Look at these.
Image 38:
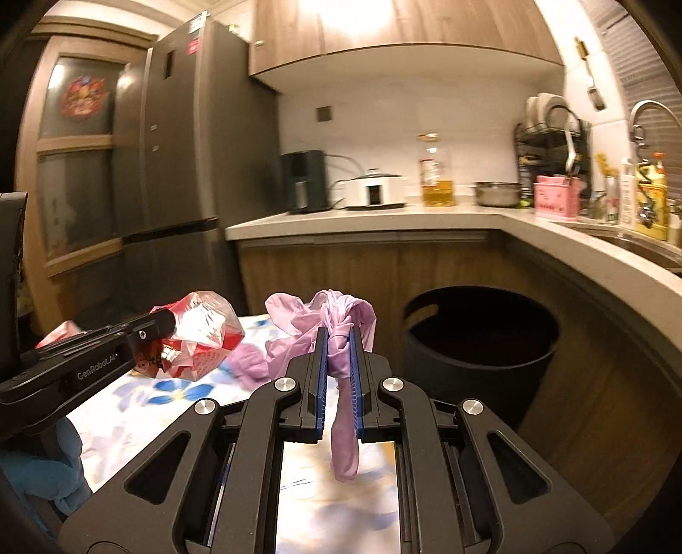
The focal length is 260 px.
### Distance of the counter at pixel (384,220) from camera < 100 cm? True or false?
true

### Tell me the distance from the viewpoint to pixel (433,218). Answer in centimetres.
roughly 75.1 cm

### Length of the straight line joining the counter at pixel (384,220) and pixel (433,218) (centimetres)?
roughly 15.6 cm

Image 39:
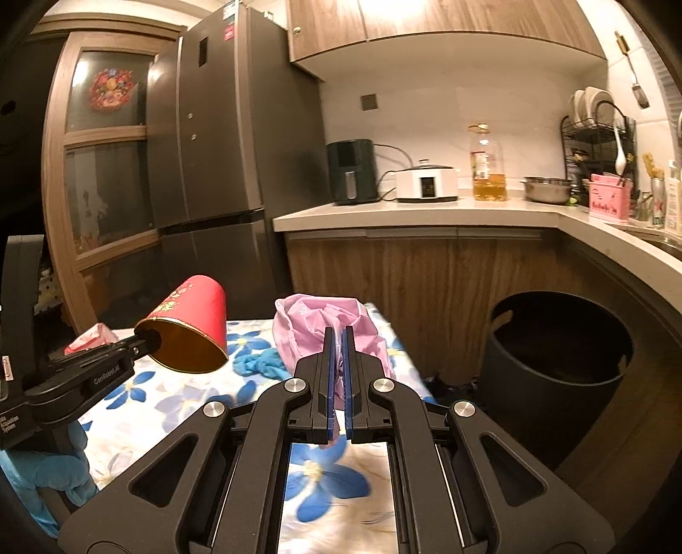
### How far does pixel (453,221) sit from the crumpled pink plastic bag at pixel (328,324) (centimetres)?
roughly 69.1 cm

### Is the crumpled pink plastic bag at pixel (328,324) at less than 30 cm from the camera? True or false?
true

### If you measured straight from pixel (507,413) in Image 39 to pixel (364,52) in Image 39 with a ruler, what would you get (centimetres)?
roughly 131.4 cm

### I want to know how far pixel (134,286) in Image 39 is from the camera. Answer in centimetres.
roughly 106.0 cm

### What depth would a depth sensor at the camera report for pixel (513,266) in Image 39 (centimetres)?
roughly 68.4 cm

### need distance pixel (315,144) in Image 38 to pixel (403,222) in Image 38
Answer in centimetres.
roughly 82.4 cm

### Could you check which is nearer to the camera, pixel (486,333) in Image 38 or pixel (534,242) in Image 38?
pixel (486,333) in Image 38

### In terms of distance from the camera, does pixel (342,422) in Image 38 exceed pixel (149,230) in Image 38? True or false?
false

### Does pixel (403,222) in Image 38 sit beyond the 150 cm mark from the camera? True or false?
false

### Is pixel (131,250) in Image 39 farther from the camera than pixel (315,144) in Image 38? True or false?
false

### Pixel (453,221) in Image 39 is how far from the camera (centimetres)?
roughly 70.7 cm

